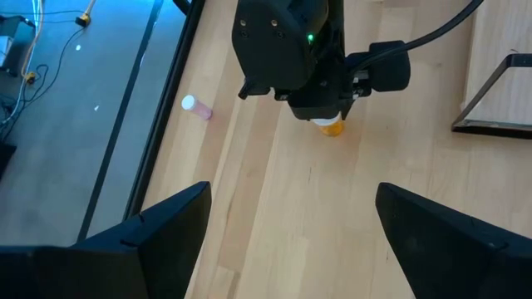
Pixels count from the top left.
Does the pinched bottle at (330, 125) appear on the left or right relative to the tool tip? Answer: Right
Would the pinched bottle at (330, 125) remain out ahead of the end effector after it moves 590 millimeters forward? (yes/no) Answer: No
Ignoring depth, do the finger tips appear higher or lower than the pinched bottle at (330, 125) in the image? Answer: Lower
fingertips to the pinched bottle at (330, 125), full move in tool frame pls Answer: Right: 78 millimeters, down: 40 millimeters and forward: 279 millimeters
